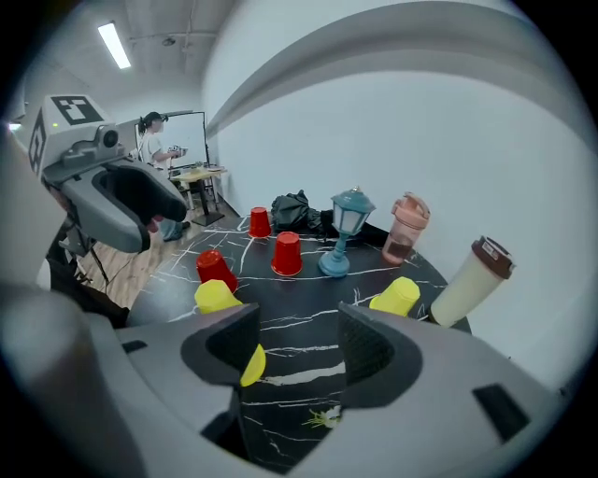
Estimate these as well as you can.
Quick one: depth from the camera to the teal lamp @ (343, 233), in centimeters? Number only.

26.5

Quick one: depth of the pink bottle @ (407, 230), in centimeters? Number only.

29.7

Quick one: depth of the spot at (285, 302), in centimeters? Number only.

24.8

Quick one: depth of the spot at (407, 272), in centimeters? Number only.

32.4

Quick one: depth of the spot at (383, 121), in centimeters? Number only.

36.7

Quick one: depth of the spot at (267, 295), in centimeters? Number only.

25.7

